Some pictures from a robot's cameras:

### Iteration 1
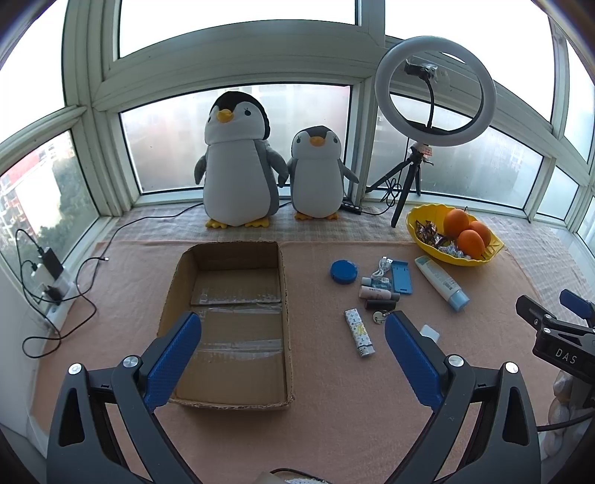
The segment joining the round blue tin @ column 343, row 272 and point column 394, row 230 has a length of 21.1 centimetres.
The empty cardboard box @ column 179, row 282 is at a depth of 33.0 centimetres.
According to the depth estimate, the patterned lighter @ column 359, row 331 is 31.6 centimetres from the camera.
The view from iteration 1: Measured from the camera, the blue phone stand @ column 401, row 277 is 40.0 centimetres away.
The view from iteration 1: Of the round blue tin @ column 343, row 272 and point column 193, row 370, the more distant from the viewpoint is the round blue tin @ column 343, row 272.

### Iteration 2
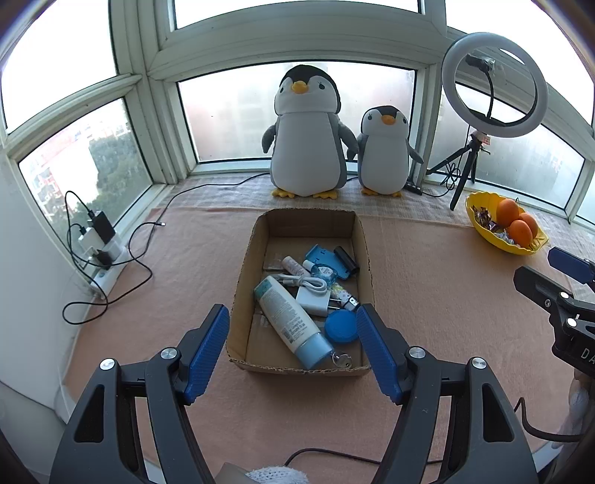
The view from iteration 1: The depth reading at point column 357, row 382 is 26.5 centimetres.
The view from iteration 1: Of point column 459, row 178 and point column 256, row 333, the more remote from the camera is point column 459, row 178.
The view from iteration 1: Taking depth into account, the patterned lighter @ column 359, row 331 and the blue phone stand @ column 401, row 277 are 15.2 centimetres apart.
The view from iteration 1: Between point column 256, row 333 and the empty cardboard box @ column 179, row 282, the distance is 14.5 centimetres.
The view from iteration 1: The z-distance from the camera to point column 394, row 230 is 51.7 centimetres.
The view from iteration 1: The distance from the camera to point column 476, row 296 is 35.6 centimetres.
